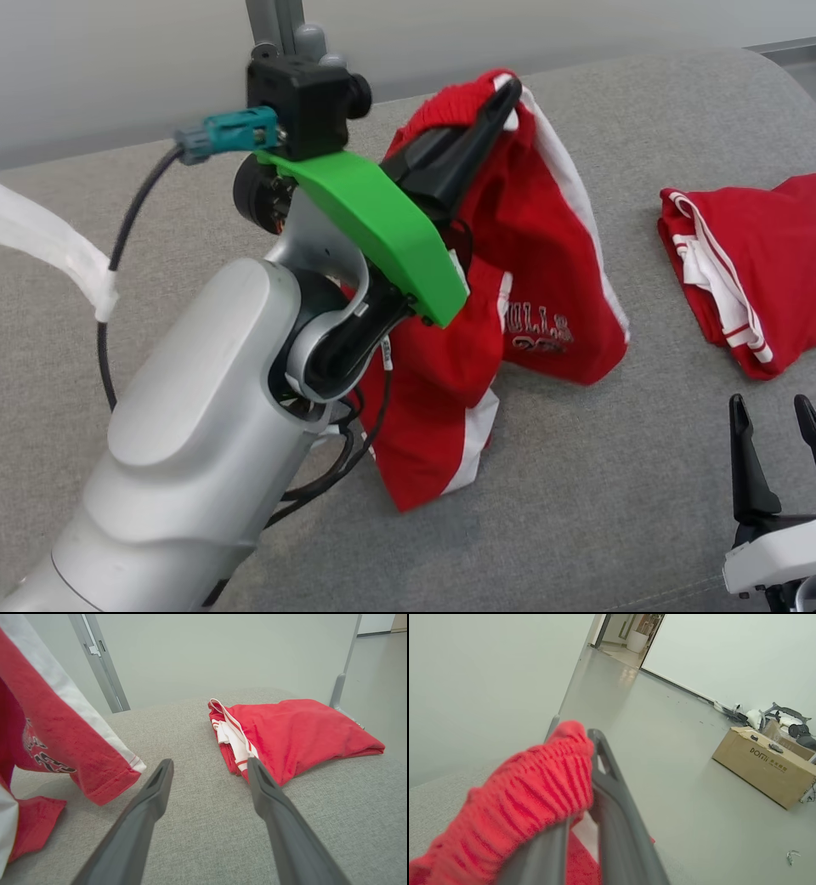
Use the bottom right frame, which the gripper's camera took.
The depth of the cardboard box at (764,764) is 181.3cm.
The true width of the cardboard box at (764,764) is 32.1cm.
